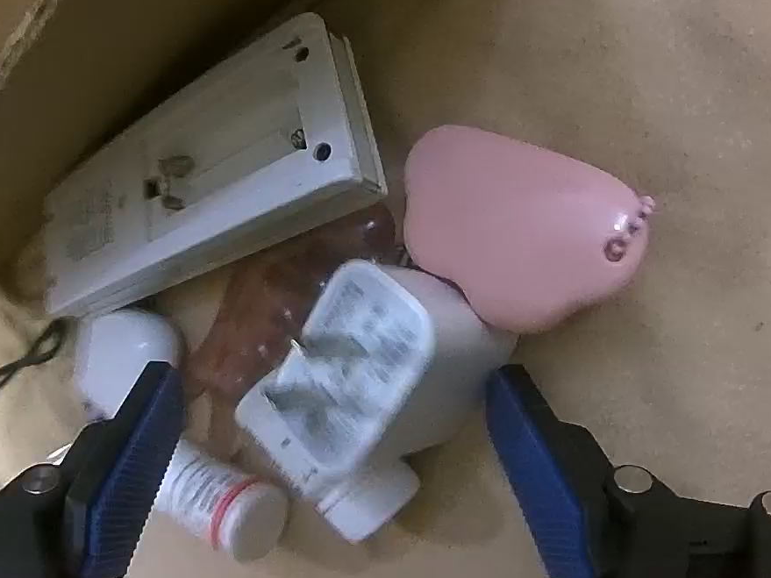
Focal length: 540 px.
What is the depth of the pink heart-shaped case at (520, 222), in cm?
11.4
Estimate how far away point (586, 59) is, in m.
0.111
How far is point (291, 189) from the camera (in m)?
0.121
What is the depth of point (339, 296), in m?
0.107
